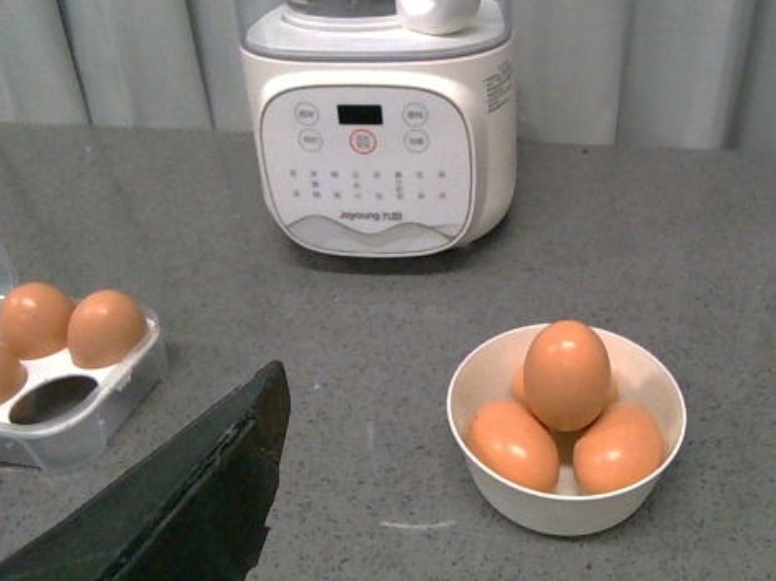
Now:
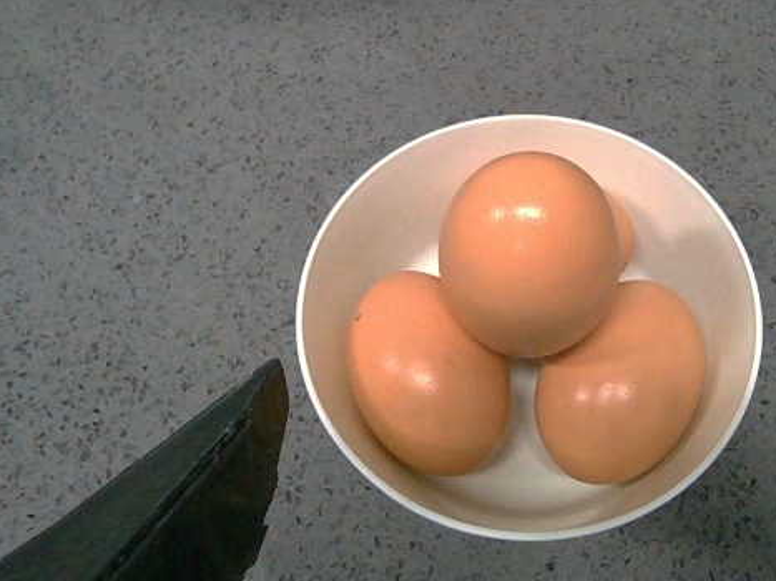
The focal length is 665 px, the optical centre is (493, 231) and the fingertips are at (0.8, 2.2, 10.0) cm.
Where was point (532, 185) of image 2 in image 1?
[570, 333]
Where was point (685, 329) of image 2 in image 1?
[646, 419]
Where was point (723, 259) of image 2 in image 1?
[665, 388]
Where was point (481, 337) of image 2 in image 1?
[544, 419]
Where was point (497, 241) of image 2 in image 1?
[554, 360]
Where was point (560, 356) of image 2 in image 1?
[583, 430]
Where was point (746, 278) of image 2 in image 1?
[676, 391]
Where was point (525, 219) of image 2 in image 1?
[568, 348]
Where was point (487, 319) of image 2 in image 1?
[549, 406]
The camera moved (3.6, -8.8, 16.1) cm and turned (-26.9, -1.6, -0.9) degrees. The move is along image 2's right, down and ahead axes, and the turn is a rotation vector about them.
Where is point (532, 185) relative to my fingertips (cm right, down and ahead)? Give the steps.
Match in image 1: (570, 333)
Lens distortion: small
Without the rotation = (570, 333) rotated by (26.9, 1.6, 0.9) degrees = (594, 14)
Parallax in y = 14 - 185 = -171 px
Pixels from centre = 14 - 231 = -217 px
Depth = (focal length * move down - pixels from centre * move ahead) / parallax = (665 * (-8.8) - (-217) * 16.1) / (-171) = (-5852 - (-3493.7)) / (-171) = -2358.3 / (-171) = 13.8 cm
Right of the camera = (x - centre x) * depth / focal length = (532 - 493) * 13.8 / 665 = 0.8 cm
Down from the camera = (y - centre y) * depth / focal length = (185 - 231) * 13.8 / 665 = -1.0 cm
Offset = (right, down, depth) - fingertips = (0.8, -1.0, 13.8) - (0.8, 2.2, 10.0) = (0.0, -3.2, 3.8) cm
Between the fingers? no
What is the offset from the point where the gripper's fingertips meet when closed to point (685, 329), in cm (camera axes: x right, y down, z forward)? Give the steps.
Match in image 1: (646, 419)
Lens distortion: small
Without the rotation = (646, 419) rotated by (26.9, 1.6, 0.9) degrees = (662, 103)
Parallax in y = 103 - 329 = -226 px
Pixels from centre = 103 - 231 = -128 px
Depth = (focal length * move down - pixels from centre * move ahead) / parallax = (665 * (-8.8) - (-128) * 16.1) / (-226) = (-5852 - (-2060.8)) / (-226) = -3791.2 / (-226) = 16.8 cm
Right of the camera = (x - centre x) * depth / focal length = (685 - 493) * 16.8 / 665 = 4.9 cm
Down from the camera = (y - centre y) * depth / focal length = (329 - 231) * 16.8 / 665 = 2.5 cm
Offset = (right, down, depth) - fingertips = (4.9, 2.5, 16.8) - (0.8, 2.2, 10.0) = (4.1, 0.3, 6.8) cm
Between the fingers? no
